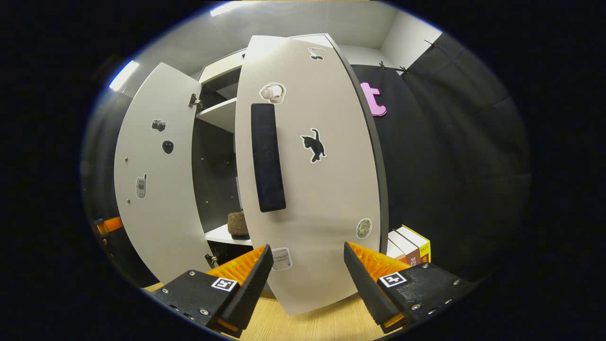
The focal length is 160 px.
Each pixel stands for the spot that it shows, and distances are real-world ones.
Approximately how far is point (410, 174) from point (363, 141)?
0.606 m

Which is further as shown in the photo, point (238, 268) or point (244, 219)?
point (244, 219)

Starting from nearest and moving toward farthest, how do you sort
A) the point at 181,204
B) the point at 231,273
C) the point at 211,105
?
the point at 231,273 < the point at 181,204 < the point at 211,105

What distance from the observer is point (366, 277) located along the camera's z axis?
74mm

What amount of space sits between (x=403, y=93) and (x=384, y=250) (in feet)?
3.500

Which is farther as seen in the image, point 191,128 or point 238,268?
point 191,128

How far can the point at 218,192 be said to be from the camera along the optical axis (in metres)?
0.500

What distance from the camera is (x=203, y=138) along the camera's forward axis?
0.436 m

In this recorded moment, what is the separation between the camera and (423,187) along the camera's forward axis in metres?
0.642

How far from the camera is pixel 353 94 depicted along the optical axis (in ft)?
0.944

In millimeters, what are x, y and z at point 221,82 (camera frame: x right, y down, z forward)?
(-329, -417, 424)

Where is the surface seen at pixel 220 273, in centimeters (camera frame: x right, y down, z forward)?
(-6.2, 8.3, 7.6)

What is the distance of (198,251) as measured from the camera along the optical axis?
11.87 inches

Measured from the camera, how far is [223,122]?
1.669 feet

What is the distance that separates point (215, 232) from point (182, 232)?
13.8 cm

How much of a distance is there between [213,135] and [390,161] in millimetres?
847

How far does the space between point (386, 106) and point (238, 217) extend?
38.39 inches

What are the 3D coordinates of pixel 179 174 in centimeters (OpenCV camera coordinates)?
(-34.6, -0.1, 31.2)

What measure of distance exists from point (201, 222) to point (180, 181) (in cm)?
16.1

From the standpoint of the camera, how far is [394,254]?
26.6cm

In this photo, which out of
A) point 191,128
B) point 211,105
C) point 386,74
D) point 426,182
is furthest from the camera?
point 386,74

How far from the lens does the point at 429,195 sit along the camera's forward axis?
0.625m

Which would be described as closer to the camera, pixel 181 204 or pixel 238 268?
pixel 238 268
